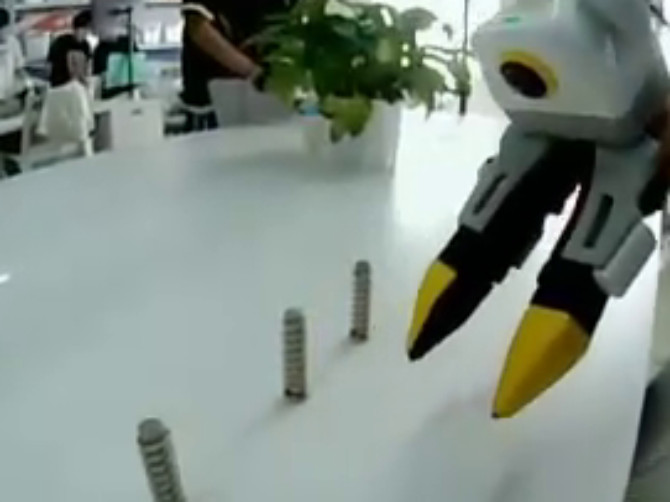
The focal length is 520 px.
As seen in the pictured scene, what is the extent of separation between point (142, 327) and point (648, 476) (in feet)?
1.24

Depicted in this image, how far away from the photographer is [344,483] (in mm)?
246

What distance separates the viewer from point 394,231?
62.1 centimetres

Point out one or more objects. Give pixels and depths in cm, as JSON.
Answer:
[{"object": "springs", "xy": [161, 471], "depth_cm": 20.6}]

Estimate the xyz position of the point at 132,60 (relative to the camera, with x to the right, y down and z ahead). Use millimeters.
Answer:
(-1634, -1557, 3811)

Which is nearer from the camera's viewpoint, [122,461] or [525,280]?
[122,461]

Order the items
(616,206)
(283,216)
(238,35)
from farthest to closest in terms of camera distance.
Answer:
(238,35) > (283,216) > (616,206)

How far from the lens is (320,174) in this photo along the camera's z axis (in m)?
0.91

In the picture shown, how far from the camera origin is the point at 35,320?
404 mm

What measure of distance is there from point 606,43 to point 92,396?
1.134ft

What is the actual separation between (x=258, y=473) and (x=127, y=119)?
3037 mm

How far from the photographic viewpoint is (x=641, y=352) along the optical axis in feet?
1.20

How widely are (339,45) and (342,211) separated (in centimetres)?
32.1

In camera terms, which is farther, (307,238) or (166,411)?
(307,238)

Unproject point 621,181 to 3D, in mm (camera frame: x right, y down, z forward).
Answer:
(122, -33, 200)

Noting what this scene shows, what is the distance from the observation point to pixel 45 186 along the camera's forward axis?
89.8 cm

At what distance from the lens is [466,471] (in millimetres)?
253

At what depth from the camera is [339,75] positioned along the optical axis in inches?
33.13
